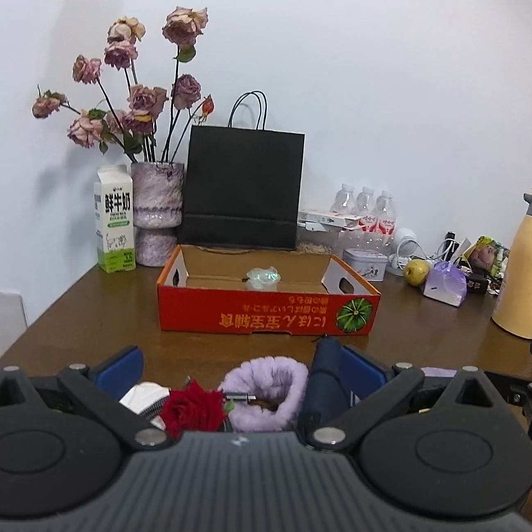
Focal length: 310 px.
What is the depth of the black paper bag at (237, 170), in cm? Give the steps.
Real span ≈ 25.0 cm
Endpoints: (187, 166), (300, 176)
Span in the image = √((300 - 187)² + (176 - 166)²) = 113 px
Distance = focal length × real span / span in the image = 310 × 25.0 / 113 = 68.6 cm
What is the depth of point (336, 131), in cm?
72.6
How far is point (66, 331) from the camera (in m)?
0.40
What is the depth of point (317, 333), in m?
0.45
